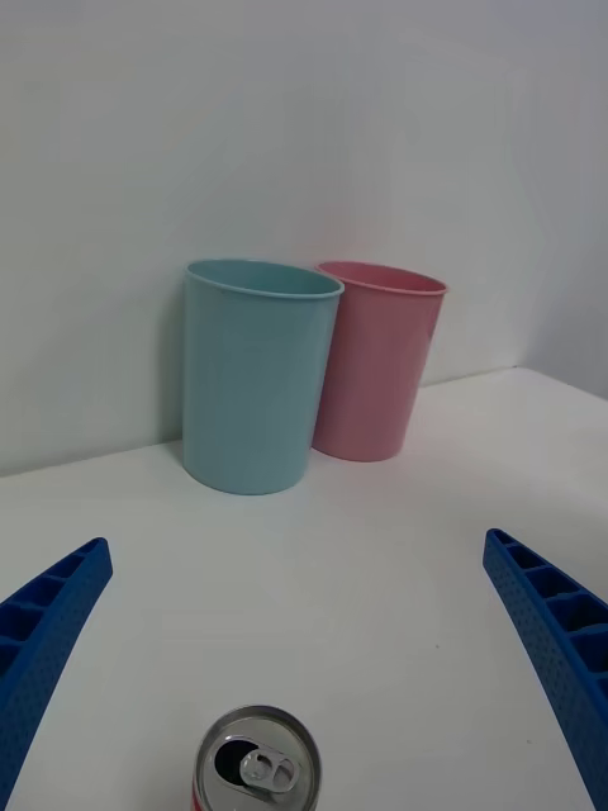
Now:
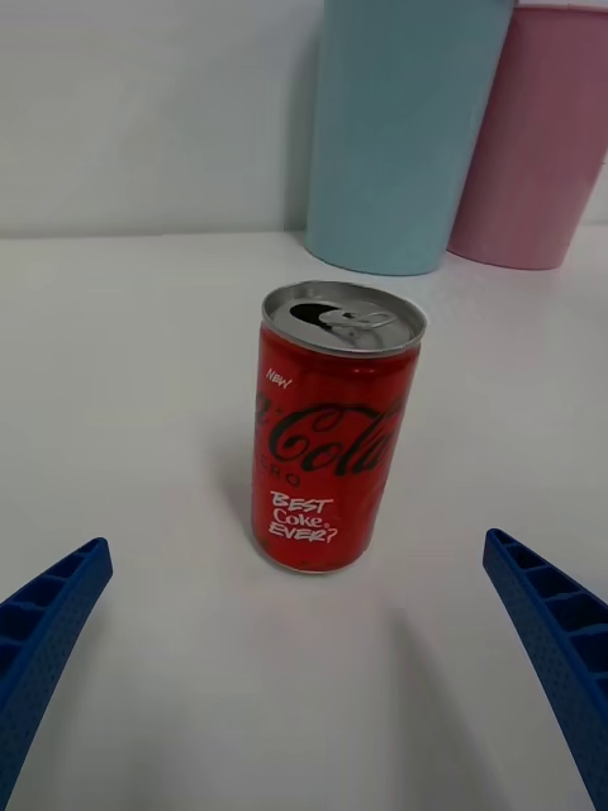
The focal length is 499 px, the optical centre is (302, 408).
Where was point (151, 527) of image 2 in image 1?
out of view
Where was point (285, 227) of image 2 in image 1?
[161, 438]
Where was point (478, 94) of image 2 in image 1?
[322, 356]
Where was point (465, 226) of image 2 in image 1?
[322, 428]
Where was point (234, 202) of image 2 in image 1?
[111, 426]
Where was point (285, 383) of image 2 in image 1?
out of view
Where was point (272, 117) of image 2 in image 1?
[145, 355]
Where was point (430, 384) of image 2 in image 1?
[315, 649]
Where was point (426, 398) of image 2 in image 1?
[314, 671]
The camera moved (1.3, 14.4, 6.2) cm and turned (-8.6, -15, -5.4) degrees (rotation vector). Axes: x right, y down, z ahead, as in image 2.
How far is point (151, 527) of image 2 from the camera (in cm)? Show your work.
Match in image 1: out of view, so can't triangulate
Depth: about 20.0 cm
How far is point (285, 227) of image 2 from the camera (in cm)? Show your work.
Match in image 1: (161, 438)
Lens distortion: small
Without the rotation = (161, 438) rotated by (8.6, 15, 5.4) degrees = (296, 356)
Shift in y = 356 - 227 = 129 px
Pixels from centre = 356 - 408 = -52 px
Depth = (focal length * move down - pixels from centre * move ahead) / shift = (499 * 14.4 - (-52) * 6.2) / 129 = (7185.6 - (-322.4)) / 129 = 7508 / 129 = 58.2 cm
